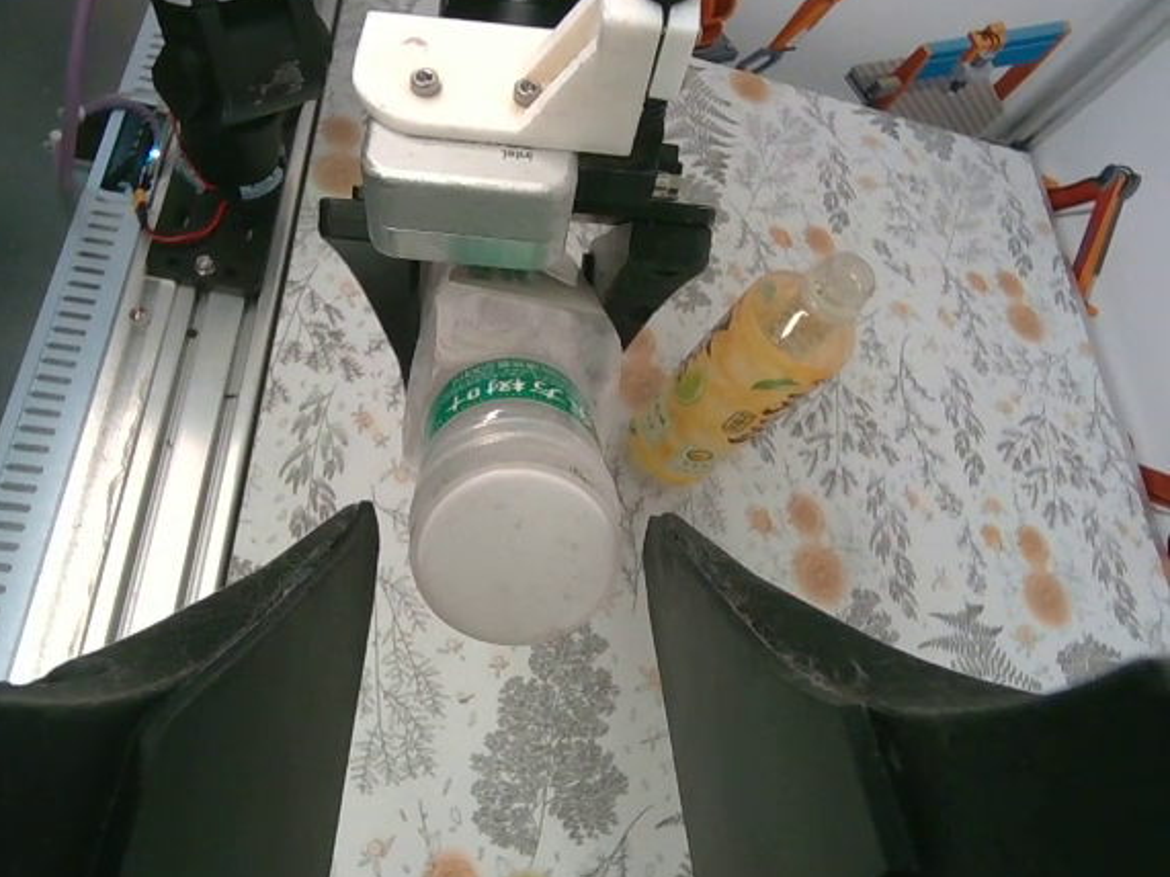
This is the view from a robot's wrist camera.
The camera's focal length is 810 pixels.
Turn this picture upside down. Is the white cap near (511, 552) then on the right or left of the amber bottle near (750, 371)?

right

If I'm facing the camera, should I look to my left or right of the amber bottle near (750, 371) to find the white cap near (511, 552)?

right

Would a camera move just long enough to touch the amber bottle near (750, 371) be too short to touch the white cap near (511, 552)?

no

